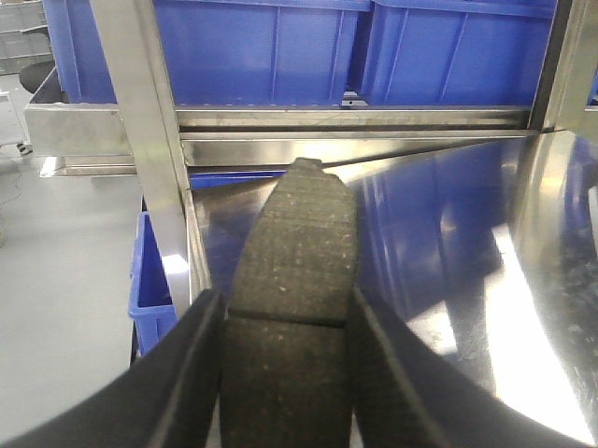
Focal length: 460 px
The distance between the lens and point (17, 365) is 1403 mm.
Between point (527, 351) and point (465, 40), the one lying at greater depth is point (465, 40).
Seen from the camera, point (175, 369) lies at a depth of 79 mm.
From the camera's viewpoint, the closer of point (35, 313) and point (366, 350) is point (366, 350).
The distance from the camera to point (443, 229) is 533 mm.
